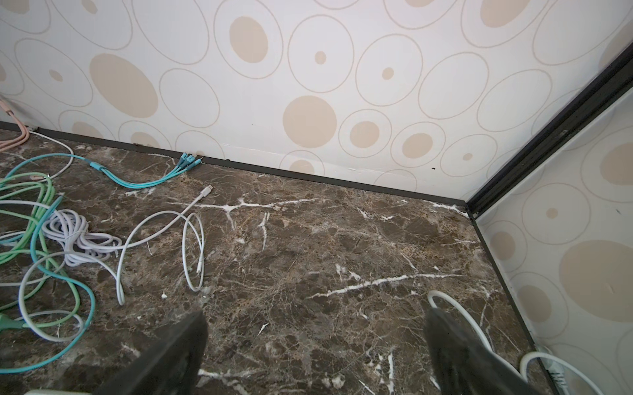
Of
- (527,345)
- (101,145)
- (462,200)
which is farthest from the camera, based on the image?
(462,200)

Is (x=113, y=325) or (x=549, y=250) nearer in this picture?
(x=113, y=325)

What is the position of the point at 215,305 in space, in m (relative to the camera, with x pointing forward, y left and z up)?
(0.294, 0.134, -0.138)

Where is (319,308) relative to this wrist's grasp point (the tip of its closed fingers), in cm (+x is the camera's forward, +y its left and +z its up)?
(22.2, -0.5, -10.1)

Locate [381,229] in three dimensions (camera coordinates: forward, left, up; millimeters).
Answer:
(421, -123, -62)

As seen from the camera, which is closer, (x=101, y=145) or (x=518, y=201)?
(x=101, y=145)

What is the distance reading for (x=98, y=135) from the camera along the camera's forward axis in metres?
0.462

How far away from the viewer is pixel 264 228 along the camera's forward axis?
0.380 meters

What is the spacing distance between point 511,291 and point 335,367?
40.0 cm

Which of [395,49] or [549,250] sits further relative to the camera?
[549,250]

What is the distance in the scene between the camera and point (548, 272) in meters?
0.389

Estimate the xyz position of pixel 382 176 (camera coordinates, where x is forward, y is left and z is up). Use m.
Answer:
(0.509, -0.152, 0.041)

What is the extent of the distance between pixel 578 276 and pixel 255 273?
506 millimetres

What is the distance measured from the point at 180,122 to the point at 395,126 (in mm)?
422

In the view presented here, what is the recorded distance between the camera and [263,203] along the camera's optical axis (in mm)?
411

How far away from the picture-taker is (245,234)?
0.366m

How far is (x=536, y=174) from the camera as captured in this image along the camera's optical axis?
431 millimetres

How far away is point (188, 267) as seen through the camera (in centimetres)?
31.9

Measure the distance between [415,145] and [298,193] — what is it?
25.4 centimetres

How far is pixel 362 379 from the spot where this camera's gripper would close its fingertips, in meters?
0.249

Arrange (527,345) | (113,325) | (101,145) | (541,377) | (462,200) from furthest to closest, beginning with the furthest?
(462,200), (101,145), (527,345), (541,377), (113,325)

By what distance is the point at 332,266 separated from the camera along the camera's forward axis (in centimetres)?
35.9

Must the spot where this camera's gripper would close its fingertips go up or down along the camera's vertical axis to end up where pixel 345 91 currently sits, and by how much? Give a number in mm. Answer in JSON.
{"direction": "up", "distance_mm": 219}

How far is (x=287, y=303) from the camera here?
0.312 metres

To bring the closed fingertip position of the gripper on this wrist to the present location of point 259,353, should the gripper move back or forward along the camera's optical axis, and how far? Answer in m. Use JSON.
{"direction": "forward", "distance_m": 0.177}

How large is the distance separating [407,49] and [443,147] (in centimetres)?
20.4

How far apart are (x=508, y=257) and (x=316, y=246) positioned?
411 millimetres
